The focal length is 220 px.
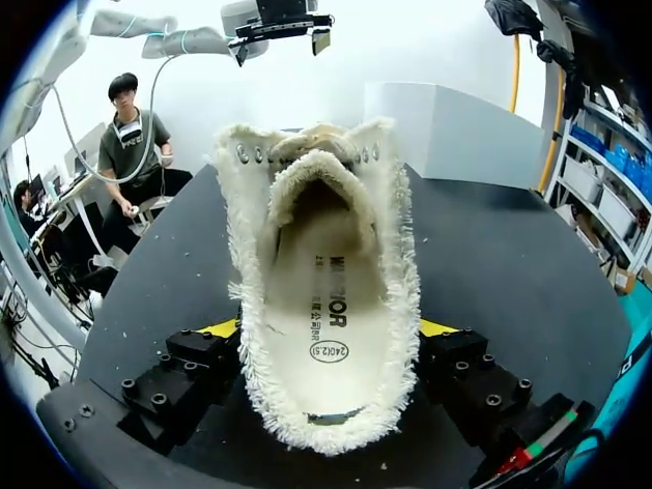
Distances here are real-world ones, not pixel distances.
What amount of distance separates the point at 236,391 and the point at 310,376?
1.84 inches

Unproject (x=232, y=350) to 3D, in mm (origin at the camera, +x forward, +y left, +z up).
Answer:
(78, 39, -44)

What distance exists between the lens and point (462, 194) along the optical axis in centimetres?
25.7

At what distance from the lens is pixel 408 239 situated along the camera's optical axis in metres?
0.085

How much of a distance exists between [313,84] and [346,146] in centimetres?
136.0

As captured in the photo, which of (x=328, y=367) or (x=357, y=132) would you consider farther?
(x=357, y=132)

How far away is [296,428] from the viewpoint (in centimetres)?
5.3

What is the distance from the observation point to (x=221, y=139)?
0.085 metres

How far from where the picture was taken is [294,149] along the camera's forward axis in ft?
0.478

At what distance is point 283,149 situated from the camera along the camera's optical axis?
5.49 inches

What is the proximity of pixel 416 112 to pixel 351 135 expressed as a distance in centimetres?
21.5

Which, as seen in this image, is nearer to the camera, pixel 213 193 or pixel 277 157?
pixel 277 157

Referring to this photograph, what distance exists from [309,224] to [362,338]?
80mm

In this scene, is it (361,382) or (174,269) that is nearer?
(361,382)

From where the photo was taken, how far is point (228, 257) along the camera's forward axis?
0.168 meters

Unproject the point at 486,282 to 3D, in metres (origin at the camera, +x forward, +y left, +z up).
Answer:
(0.142, -0.132, -0.031)

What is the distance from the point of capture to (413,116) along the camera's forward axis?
0.276m

